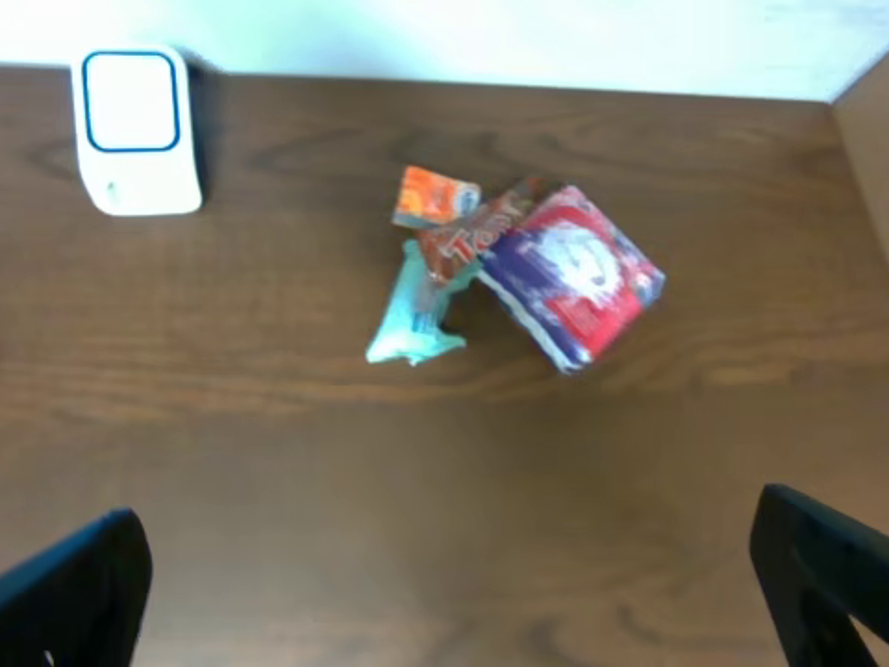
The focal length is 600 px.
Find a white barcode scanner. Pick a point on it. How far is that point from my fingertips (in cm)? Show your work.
Where the fingertips would meet: at (432, 551), depth ≈ 9.5 cm
White barcode scanner: at (132, 100), depth ≈ 49.7 cm
Forward = object depth - fingertip depth = 49.7 - 9.5 = 40.2 cm
Right of the fingertips ≈ -25.1 cm
Down from the fingertips ≈ -22.6 cm
Straight-line distance = √(forward² + right² + down²) = √(40.2² + (-25.1)² + (-22.6)²) = 52.5 cm
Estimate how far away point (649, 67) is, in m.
0.663
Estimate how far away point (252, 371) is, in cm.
51.6
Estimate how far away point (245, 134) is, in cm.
59.5
